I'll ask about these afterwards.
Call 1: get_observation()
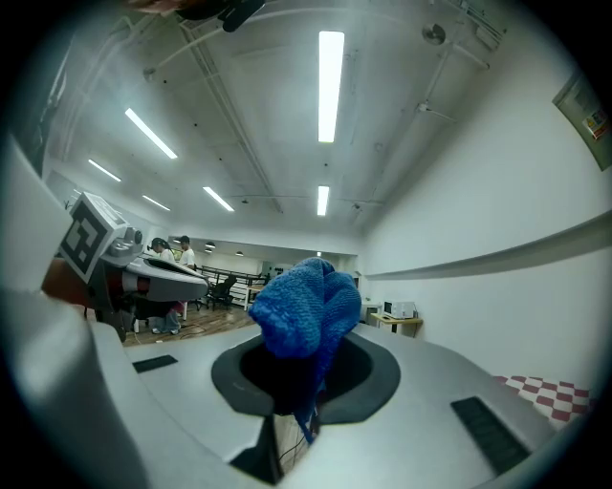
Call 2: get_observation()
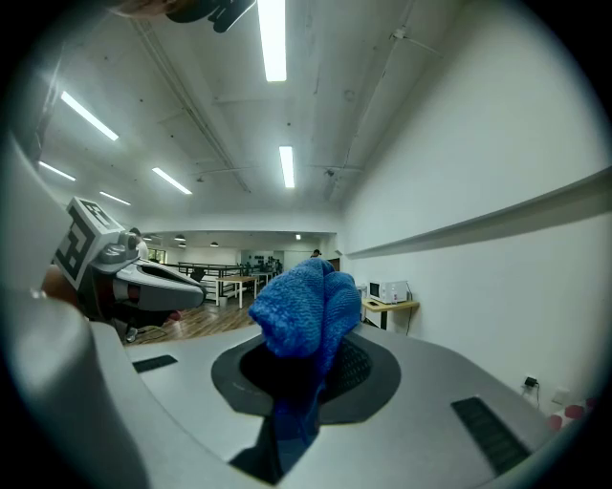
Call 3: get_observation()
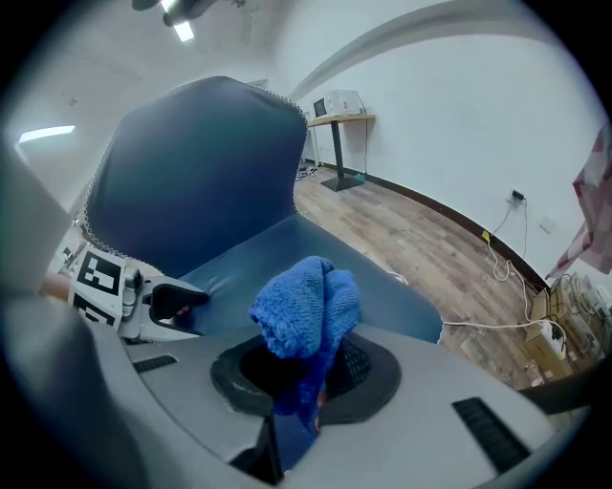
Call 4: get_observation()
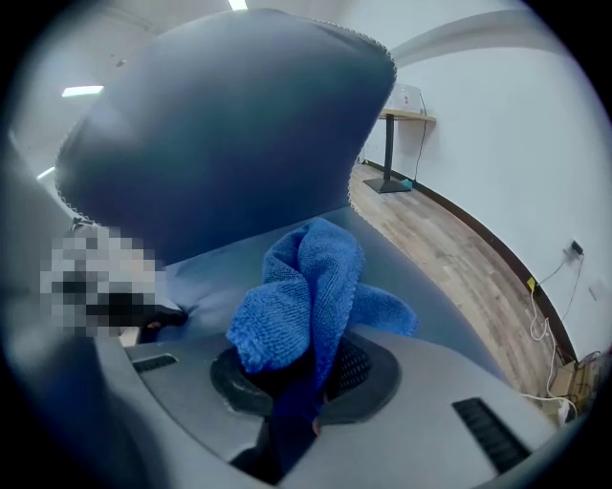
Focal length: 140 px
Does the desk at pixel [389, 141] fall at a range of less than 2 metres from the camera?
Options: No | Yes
Yes

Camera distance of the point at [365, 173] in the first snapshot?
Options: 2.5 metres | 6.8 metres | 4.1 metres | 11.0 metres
2.5 metres

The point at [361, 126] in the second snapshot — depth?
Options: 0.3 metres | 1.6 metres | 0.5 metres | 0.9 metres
1.6 metres

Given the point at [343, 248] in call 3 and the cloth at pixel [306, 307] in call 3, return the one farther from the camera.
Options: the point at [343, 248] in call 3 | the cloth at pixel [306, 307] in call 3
the point at [343, 248] in call 3

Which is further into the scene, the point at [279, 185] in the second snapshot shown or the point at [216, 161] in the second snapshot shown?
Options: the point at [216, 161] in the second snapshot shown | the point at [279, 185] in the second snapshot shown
the point at [279, 185] in the second snapshot shown

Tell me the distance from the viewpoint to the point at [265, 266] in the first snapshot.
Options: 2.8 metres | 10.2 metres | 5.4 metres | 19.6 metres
5.4 metres

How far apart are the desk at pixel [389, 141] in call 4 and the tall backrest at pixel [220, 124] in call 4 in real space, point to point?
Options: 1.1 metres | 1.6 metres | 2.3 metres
1.6 metres

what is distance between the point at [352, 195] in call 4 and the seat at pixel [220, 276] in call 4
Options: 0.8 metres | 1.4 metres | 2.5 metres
1.4 metres

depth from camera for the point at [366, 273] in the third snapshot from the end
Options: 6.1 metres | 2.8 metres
2.8 metres

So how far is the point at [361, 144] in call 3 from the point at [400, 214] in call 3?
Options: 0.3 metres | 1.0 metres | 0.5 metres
1.0 metres

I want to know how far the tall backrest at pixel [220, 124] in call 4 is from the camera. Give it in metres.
0.1 metres.

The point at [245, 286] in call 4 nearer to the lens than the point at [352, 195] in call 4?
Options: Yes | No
Yes

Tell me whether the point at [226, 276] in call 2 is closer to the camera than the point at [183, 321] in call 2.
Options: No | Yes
No

